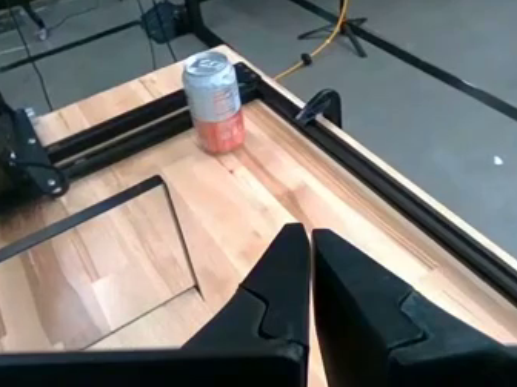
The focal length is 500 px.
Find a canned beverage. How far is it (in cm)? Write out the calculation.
Pixel: (213, 103)
Edge pixels: (202, 52), (227, 151)
Apparent size = sqrt((227 - 202)^2 + (151 - 52)^2) = 102 px
Real size: about 12.9 cm
Depth = focal length * real size / apparent size = 500 * 12.9 / 102 = 63.2 cm
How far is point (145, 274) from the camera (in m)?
0.524
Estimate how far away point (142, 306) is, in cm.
49.5
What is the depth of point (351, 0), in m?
2.993
